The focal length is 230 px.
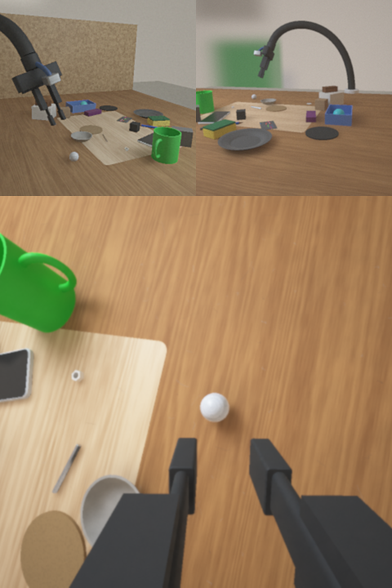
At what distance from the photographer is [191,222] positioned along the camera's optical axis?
0.979 feet

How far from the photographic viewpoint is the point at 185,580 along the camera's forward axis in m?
0.24

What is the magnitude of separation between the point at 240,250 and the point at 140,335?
0.16 metres

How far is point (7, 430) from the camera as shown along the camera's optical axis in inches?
13.71

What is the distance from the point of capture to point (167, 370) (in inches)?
10.95

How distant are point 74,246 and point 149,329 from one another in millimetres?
200

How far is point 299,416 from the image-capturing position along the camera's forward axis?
224 millimetres

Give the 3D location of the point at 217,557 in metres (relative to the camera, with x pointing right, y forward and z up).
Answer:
(0.022, 0.230, -0.162)

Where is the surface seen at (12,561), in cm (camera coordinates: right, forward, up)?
(-23.5, 31.0, -21.7)

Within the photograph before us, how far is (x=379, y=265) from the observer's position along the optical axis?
0.22 metres

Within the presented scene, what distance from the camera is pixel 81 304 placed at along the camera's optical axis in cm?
33.8

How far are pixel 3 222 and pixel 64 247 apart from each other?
0.17 metres

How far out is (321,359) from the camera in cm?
22.5

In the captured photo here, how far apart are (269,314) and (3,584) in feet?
1.53

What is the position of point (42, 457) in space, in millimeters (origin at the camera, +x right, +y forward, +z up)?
(-203, 319, -87)

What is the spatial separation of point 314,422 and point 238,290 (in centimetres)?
16.3

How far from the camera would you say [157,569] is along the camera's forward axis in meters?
0.04

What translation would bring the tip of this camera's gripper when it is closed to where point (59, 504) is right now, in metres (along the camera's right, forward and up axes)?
(-0.185, 0.180, -0.107)

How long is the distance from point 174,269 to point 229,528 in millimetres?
302
